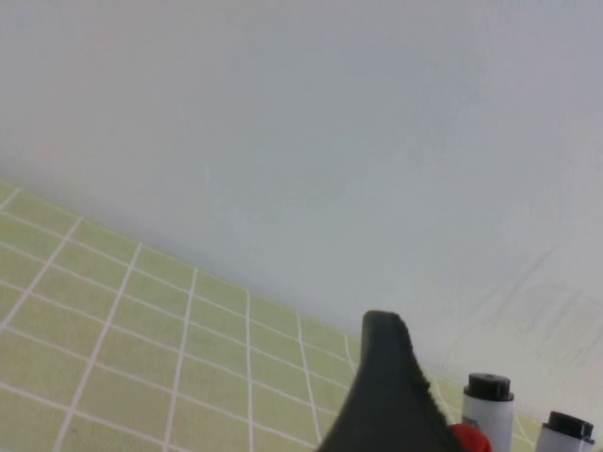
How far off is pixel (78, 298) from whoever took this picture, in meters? Somewhere near 0.374 m.
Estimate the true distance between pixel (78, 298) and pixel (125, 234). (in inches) About 3.6 in apart.
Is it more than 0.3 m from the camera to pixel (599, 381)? Yes
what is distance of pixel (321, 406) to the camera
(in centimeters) Depth: 40.5 cm.
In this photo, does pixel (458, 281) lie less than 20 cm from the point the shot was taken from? No
